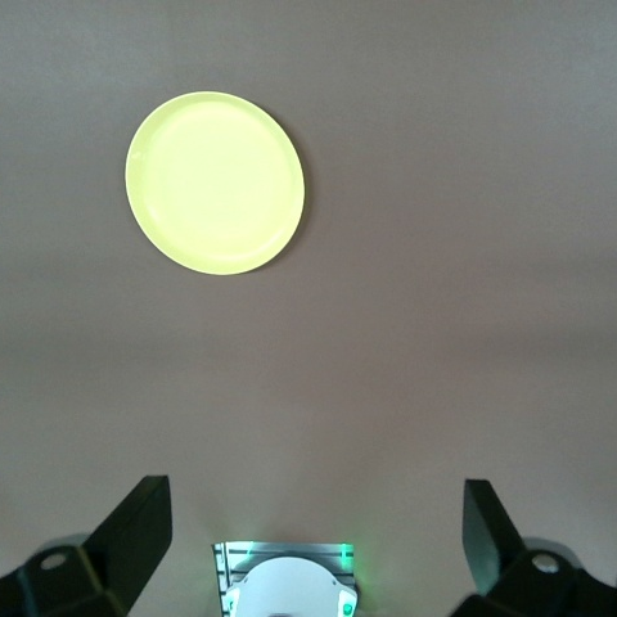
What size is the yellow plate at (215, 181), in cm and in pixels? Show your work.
Physical span ≈ 18.8 cm
Edges: (148, 116), (282, 249)
Apparent span = √((282 − 148)² + (249 − 116)²) = 189 px
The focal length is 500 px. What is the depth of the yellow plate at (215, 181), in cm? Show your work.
Depth = focal length × physical span ÷ apparent span = 500 × 18.8 ÷ 189 = 49.7 cm
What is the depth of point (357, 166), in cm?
52.1
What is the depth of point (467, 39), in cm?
47.9
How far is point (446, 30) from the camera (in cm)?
47.7
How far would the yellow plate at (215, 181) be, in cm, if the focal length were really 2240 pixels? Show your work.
Depth = focal length × physical span ÷ apparent span = 2240 × 18.8 ÷ 189 = 222.8 cm
